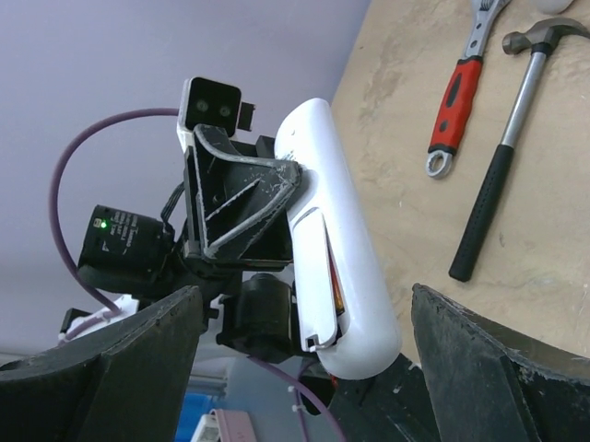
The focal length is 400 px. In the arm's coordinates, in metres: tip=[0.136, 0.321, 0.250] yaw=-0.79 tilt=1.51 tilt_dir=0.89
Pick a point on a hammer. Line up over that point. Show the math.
Hammer: at (539, 40)
Where the gripper would land: (362, 312)
Offset right in the image ≈ 0.063 m
Offset up in the image ≈ 0.270 m
Image right, in the arm's axes = (cos(yaw), sin(yaw)) = (cos(-0.79), sin(-0.79)) = (0.704, -0.710)
Image up, in the arm's axes = (-sin(yaw), cos(yaw)) = (0.710, 0.704)
Move = offset right * image right + offset up * image up = 0.063 * (0.704, -0.710) + 0.270 * (0.710, 0.704) = (0.236, 0.145) m
Goal = tip + move = (0.136, 0.321) + (0.236, 0.145) = (0.372, 0.466) m
Distance to move = sqrt(0.236^2 + 0.145^2) = 0.277 m
Lined up to begin with (within 0.02 m)? 0.277 >= 0.02, so no
